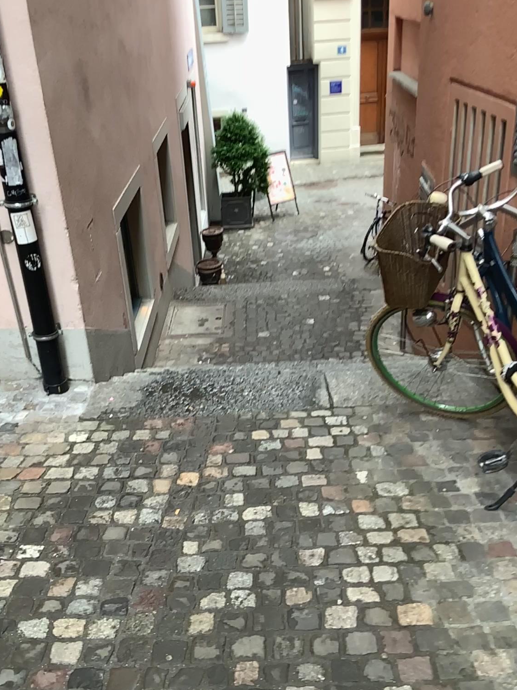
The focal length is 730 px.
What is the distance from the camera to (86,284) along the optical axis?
4.09 metres

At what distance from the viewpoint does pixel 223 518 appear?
2.79m

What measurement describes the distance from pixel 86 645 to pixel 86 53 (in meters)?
3.05

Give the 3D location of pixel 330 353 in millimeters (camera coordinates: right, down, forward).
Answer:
(453, 49, 4617)

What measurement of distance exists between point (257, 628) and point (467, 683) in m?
0.62

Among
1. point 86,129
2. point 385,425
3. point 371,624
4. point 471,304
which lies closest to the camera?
point 371,624

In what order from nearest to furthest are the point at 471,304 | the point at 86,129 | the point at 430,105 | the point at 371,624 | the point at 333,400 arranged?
the point at 371,624
the point at 471,304
the point at 333,400
the point at 86,129
the point at 430,105

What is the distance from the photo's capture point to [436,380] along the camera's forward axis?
3681mm

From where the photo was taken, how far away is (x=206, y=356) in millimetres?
4642

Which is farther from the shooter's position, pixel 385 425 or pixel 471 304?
pixel 385 425

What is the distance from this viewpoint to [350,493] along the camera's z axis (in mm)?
2883

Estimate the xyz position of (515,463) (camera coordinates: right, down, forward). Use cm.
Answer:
(100, 46, 285)

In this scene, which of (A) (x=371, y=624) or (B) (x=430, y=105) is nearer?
(A) (x=371, y=624)

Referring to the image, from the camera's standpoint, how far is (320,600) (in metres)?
2.32

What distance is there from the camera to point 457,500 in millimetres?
2782

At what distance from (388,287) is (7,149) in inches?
72.2

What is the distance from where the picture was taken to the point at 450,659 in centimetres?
206

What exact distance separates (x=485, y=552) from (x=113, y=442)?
172 cm

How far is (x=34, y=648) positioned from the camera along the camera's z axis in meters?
2.17

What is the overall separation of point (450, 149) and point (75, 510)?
299 centimetres

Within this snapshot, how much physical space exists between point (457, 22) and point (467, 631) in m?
3.36

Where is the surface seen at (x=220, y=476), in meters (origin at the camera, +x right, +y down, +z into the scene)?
(-0.16, 0.55, 3.08)
